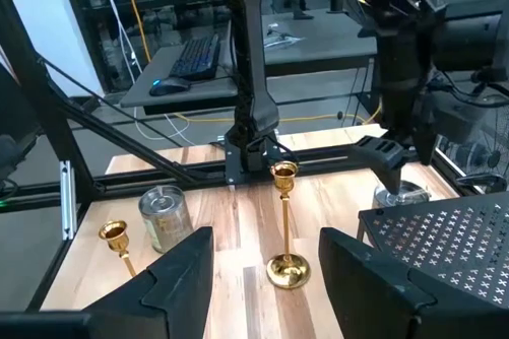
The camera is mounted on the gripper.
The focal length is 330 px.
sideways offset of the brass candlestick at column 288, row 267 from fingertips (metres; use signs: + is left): -0.060
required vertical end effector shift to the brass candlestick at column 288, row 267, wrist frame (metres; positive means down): 0.242
